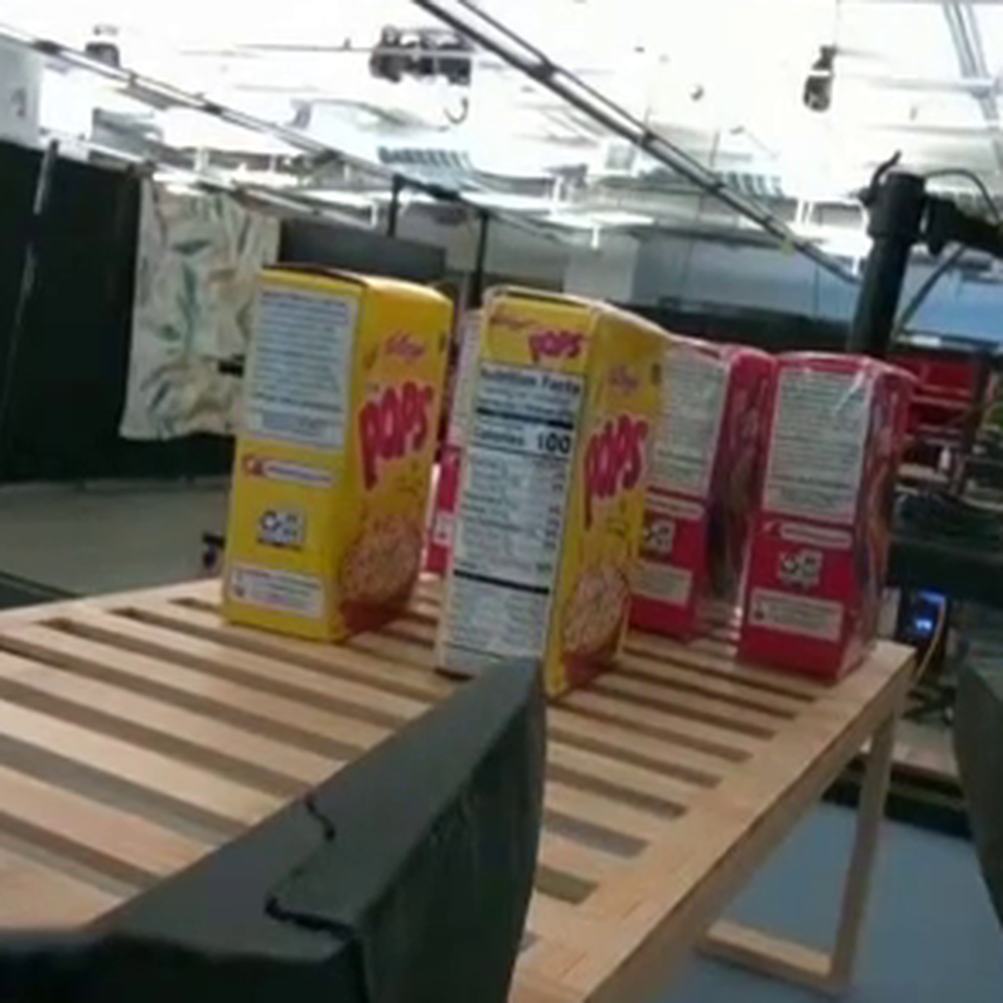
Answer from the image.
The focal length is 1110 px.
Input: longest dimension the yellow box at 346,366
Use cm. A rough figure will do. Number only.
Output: 12
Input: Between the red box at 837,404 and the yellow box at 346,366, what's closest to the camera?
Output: yellow box
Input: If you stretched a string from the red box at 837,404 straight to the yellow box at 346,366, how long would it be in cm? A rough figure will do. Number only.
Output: 18
